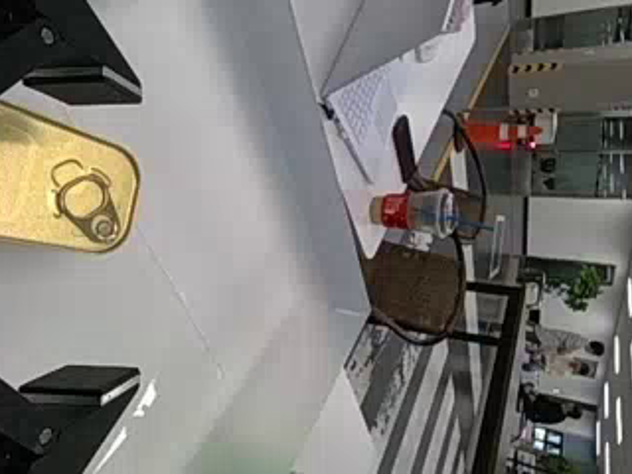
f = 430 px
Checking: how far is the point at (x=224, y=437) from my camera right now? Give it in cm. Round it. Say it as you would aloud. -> Thirty-six centimetres.
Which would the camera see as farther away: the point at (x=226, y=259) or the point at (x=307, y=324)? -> The point at (x=307, y=324).
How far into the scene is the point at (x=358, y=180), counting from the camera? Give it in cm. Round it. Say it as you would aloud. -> Eighty-four centimetres.
